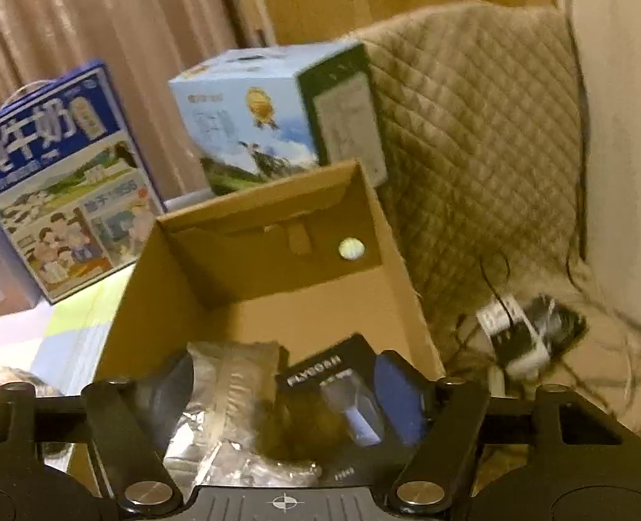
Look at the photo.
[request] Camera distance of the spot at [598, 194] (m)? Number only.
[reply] 0.757
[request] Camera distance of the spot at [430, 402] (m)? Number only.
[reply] 0.094
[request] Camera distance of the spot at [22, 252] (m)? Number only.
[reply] 0.544
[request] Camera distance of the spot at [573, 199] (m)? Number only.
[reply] 0.780
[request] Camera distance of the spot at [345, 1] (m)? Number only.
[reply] 0.624
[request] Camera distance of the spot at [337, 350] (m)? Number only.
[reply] 0.363
